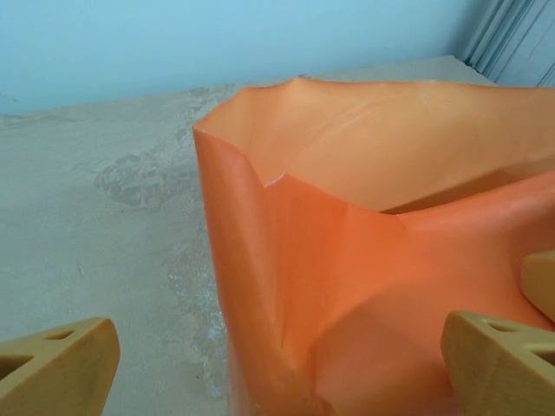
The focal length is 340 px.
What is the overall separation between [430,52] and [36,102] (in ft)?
2.376

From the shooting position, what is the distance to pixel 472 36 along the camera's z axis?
2.254 feet

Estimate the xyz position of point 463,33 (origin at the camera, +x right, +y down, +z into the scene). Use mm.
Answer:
(397, -361, 700)

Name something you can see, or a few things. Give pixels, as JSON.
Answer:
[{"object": "upright paper", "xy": [347, 243]}]

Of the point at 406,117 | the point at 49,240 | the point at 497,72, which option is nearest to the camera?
the point at 406,117

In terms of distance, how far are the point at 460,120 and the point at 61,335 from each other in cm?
17.8

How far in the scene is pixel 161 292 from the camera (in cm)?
26.8

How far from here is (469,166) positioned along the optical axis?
16.7 centimetres

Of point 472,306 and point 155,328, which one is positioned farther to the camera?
point 155,328

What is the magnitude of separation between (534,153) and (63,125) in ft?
1.437

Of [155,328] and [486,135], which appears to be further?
[155,328]

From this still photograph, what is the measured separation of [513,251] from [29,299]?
0.309 metres

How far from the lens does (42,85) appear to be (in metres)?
0.421

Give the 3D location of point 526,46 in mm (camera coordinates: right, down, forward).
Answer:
(464, -292, 613)

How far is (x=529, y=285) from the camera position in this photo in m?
0.119

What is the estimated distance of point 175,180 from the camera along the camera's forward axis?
1.146 ft

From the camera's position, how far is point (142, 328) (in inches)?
9.75

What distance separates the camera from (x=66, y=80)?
429mm
